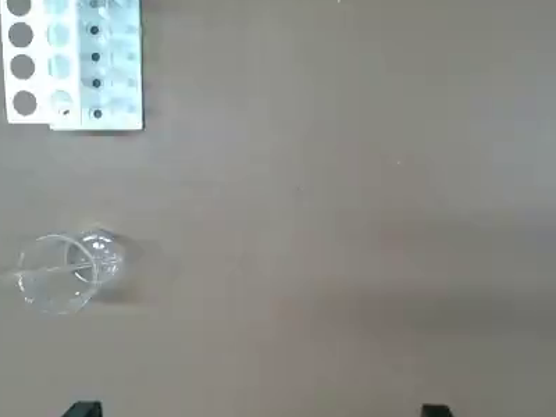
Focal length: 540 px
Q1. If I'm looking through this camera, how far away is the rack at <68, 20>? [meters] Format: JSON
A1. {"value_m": 0.501}

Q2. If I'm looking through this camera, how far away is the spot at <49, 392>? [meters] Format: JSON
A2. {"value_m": 0.627}

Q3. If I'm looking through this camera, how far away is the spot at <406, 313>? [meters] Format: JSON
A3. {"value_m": 0.605}

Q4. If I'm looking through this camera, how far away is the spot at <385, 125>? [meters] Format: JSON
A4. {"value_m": 0.594}

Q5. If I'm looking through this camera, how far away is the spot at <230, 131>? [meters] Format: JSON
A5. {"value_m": 0.601}

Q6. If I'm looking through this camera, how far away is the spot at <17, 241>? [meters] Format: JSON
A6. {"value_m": 0.618}

